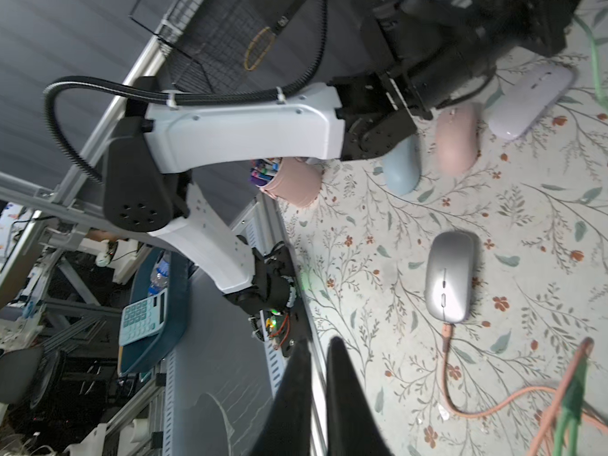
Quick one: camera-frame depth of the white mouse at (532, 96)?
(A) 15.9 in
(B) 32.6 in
(A)
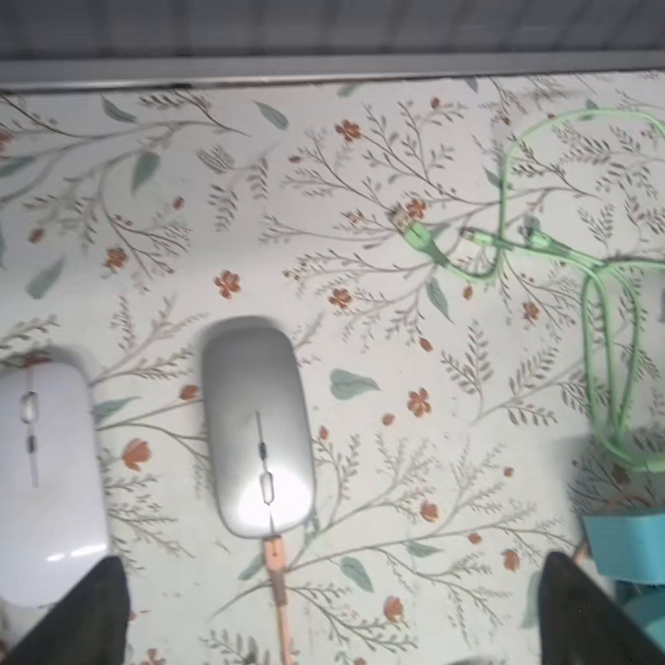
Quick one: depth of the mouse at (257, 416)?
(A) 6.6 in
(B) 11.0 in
(B)
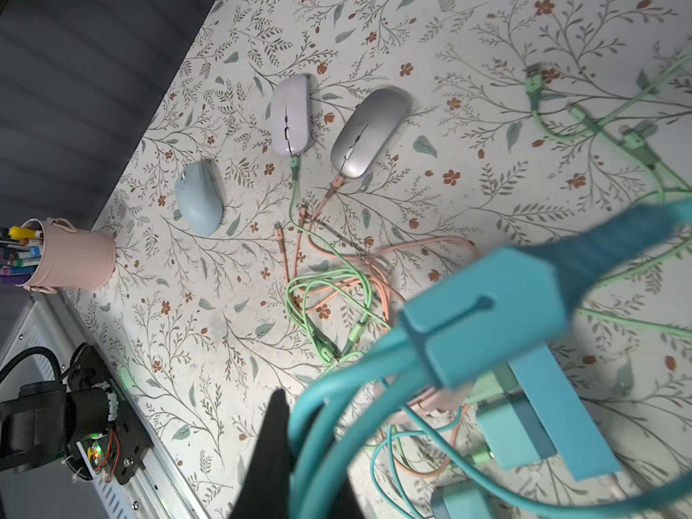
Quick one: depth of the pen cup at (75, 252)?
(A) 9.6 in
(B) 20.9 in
(B)
